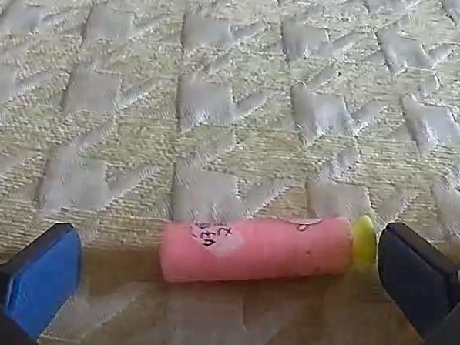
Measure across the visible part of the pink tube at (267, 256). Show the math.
Real size ≈ 1.7 cm
Endpoints: (266, 218), (269, 279)
Apparent size = √((269 - 266)² + (279 - 218)²) = 61 px
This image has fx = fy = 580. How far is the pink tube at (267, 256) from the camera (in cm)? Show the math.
Distance = focal length × real size / apparent size = 580 × 1.7 / 61 = 16.2 cm
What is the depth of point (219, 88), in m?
0.22
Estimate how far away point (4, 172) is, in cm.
18.2
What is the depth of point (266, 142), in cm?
20.0
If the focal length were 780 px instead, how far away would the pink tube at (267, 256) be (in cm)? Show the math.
Distance = focal length × real size / apparent size = 780 × 1.7 / 61 = 21.7 cm
